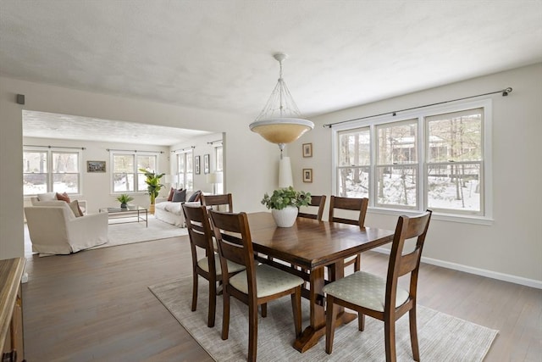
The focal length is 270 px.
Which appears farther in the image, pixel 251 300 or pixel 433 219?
pixel 433 219

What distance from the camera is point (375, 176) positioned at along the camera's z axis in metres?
4.49

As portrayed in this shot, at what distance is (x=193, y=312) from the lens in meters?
2.43

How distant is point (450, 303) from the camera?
103 inches

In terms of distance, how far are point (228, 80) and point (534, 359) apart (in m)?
3.75

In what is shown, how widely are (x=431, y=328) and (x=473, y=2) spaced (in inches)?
96.5

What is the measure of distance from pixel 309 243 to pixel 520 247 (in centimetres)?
284

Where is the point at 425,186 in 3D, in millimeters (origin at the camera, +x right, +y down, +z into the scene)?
(2220, 85, 3885)

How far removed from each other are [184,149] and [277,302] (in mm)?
7363

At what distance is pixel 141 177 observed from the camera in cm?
945

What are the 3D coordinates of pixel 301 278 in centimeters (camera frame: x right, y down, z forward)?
(24, 75, 208)

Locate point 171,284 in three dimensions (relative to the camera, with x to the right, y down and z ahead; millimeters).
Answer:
(-1125, 1168, 3059)

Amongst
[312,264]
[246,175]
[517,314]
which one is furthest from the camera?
[246,175]

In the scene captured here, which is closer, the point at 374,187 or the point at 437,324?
the point at 437,324

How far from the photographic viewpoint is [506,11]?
2.00 m

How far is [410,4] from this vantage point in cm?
191

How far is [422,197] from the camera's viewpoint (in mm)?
3906

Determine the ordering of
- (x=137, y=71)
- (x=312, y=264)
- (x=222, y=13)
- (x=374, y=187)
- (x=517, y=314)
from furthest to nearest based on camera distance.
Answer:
(x=374, y=187) → (x=137, y=71) → (x=517, y=314) → (x=222, y=13) → (x=312, y=264)

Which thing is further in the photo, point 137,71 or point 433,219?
point 433,219

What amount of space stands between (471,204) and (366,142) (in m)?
1.79

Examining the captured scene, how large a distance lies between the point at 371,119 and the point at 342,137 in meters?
0.69

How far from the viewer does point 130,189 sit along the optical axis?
363 inches

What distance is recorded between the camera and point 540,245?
9.62ft
